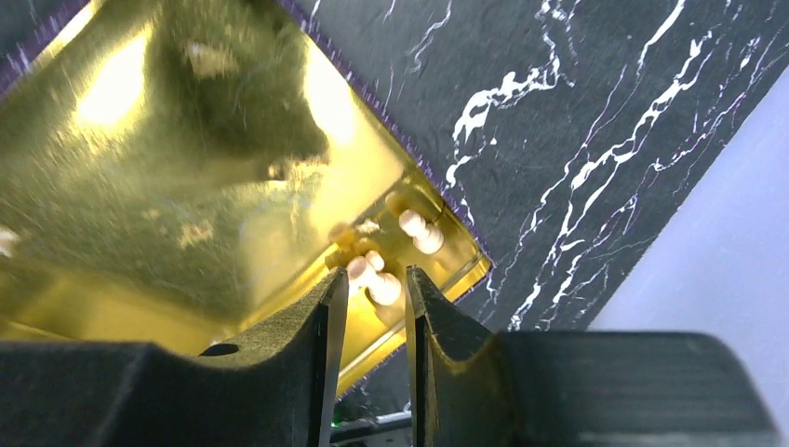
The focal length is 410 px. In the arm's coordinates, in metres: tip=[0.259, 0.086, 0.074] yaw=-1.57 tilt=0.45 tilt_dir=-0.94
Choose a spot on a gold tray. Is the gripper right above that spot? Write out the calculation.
Gold tray: at (209, 174)
Going straight down, the gripper lands at: (332, 198)
Gap right in the image ≈ -0.050 m
Gap up in the image ≈ 0.024 m
Image right, in the arm's axes = (cos(yaw), sin(yaw)) = (cos(-1.57), sin(-1.57)) = (0.001, -1.000)
Image up, in the arm's axes = (-sin(yaw), cos(yaw)) = (1.000, 0.001)
Move = gap right · image right + gap up · image up = -0.050 · (0.001, -1.000) + 0.024 · (1.000, 0.001) = (0.024, 0.050) m
Target = tip + move = (0.259, 0.086) + (0.024, 0.050) = (0.283, 0.136) m
Length of the move = √(0.024² + 0.050²) = 0.055 m
Lined up (within 0.02 m)? 0.055 ≥ 0.02, so no
